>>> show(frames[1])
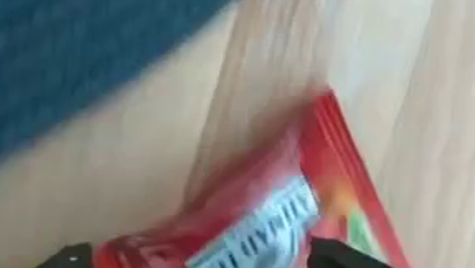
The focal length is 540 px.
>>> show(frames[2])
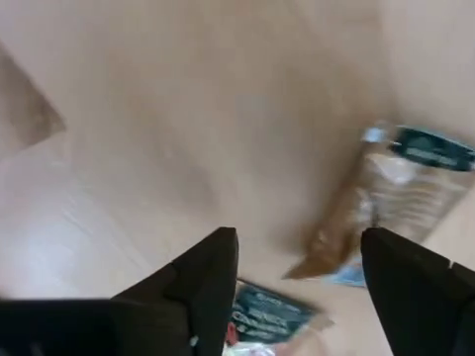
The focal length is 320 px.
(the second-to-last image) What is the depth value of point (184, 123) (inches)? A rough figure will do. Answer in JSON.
{"value_in": 4}
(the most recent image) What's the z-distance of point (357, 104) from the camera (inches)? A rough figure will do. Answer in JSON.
{"value_in": 4}
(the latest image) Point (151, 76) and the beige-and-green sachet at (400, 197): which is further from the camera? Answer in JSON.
{"value": "beige-and-green sachet at (400, 197)"}
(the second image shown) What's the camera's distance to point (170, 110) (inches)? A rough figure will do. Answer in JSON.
{"value_in": 4}
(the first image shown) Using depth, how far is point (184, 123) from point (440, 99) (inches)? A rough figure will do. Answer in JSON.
{"value_in": 2}
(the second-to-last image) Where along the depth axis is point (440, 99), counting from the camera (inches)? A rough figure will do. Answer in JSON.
{"value_in": 5}
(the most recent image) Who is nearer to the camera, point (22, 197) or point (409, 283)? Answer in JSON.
{"value": "point (409, 283)"}
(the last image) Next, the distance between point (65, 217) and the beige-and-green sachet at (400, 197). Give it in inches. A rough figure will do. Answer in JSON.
{"value_in": 5}
